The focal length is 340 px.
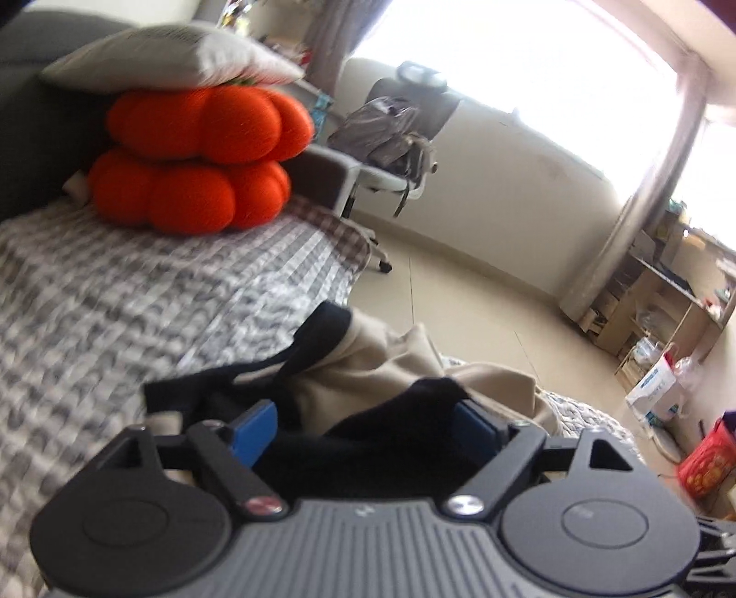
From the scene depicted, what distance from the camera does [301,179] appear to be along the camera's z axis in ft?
2.226

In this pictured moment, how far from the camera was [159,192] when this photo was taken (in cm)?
39.2

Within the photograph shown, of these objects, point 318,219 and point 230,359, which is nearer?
point 230,359

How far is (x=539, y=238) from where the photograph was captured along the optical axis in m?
2.145

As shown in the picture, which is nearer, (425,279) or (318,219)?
(318,219)

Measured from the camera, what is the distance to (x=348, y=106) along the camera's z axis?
1839mm

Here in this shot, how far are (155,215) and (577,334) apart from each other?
8.053ft

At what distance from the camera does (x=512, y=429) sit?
0.095 metres

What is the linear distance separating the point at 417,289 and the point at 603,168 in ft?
5.847

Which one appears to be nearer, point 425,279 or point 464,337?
point 464,337

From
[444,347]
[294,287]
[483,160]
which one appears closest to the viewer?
[294,287]

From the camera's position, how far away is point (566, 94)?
1676 mm

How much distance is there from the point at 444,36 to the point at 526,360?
6.805ft

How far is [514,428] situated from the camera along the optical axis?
0.094m

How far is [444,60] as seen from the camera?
1713mm

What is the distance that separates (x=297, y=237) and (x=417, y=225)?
176.8cm

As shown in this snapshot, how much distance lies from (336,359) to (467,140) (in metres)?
2.204

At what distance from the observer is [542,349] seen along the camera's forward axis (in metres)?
1.638

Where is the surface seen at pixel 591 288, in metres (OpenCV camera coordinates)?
(1.582, -0.255, 2.025)

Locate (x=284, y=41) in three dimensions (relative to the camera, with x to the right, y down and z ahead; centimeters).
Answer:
(-44.1, -156.6, 138.4)

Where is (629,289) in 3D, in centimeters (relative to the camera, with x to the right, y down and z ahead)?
(182.5, -24.6, 185.3)

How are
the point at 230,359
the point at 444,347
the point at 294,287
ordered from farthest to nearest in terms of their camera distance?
the point at 444,347 → the point at 294,287 → the point at 230,359

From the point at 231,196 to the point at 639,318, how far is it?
8.215ft
